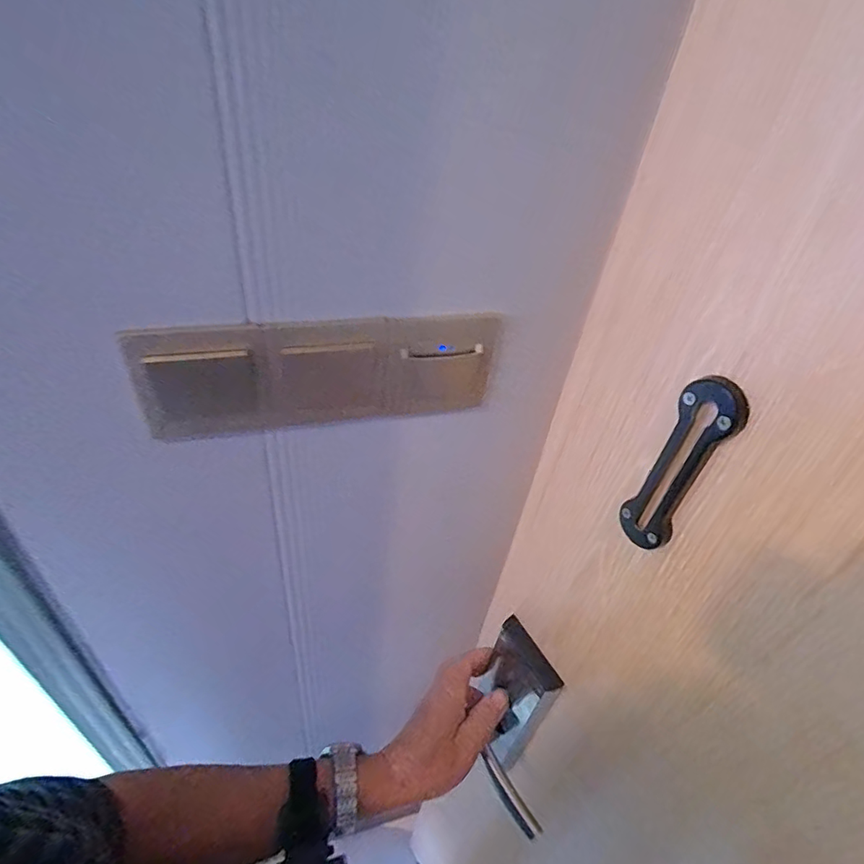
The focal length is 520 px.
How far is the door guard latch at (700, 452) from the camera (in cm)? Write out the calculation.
Edges: (734, 381), (629, 540)
Real size: about 11.1 cm
Size in the image = sqrt((734 - 629)^2 + (540 - 381)^2) = 191 px
Depth = focal length * real size / size in the image = 520 * 11.1 / 191 = 30.2 cm
